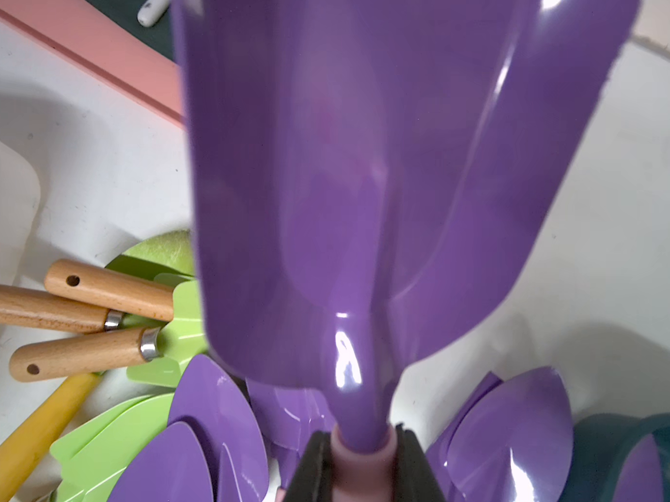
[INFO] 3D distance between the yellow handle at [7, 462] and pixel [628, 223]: 480 millimeters
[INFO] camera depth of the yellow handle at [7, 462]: 204 millimeters
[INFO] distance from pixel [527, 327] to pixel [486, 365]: 45 millimeters
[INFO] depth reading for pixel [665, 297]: 256 millimeters
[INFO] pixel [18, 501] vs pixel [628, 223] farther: pixel [628, 223]
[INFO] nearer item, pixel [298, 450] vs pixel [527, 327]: pixel [298, 450]
